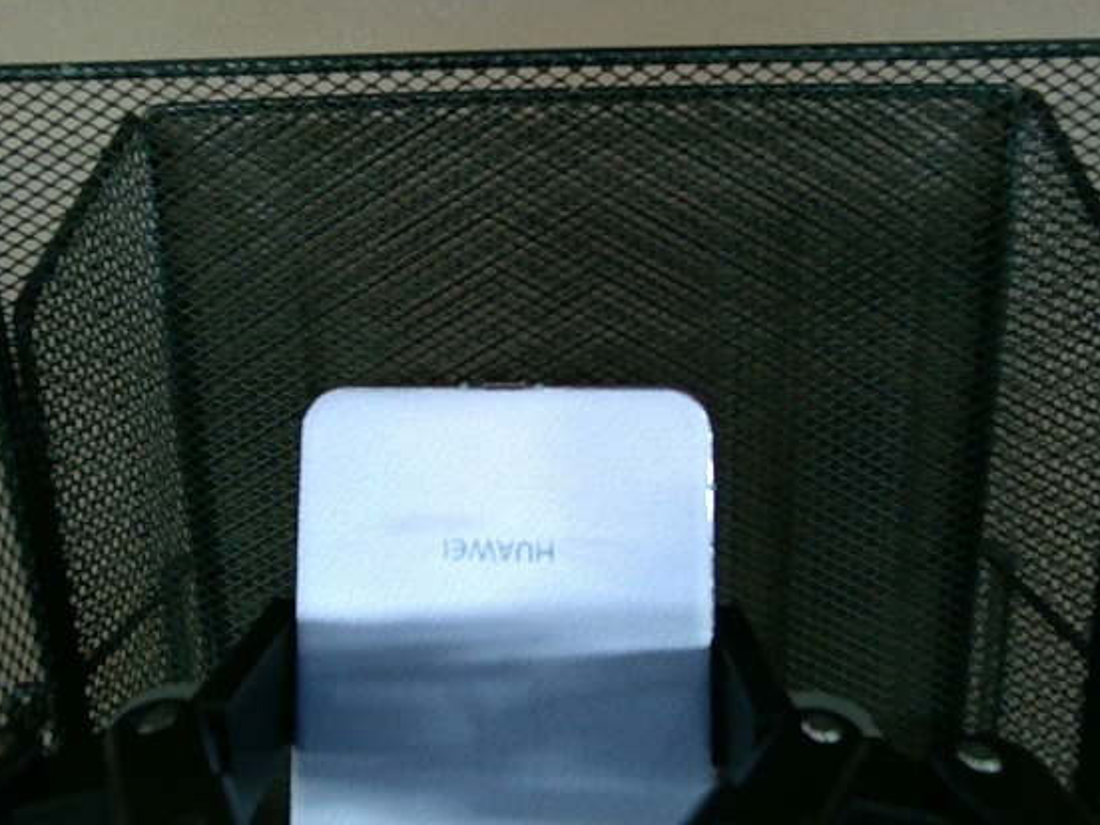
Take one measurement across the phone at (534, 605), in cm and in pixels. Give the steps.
Real size ≈ 7.4 cm
Endpoints: (297, 605), (712, 605)
Size in the image = 712 − 297 = 415 px
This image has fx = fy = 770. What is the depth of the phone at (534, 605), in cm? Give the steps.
Distance from the camera = focal length × real size / size in the image = 770 × 7.4 / 415 = 13.7 cm
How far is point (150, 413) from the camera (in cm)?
21.4
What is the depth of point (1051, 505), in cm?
19.8
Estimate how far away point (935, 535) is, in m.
0.234
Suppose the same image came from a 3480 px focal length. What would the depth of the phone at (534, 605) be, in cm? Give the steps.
Distance from the camera = focal length × real size / size in the image = 3480 × 7.4 / 415 = 62.1 cm
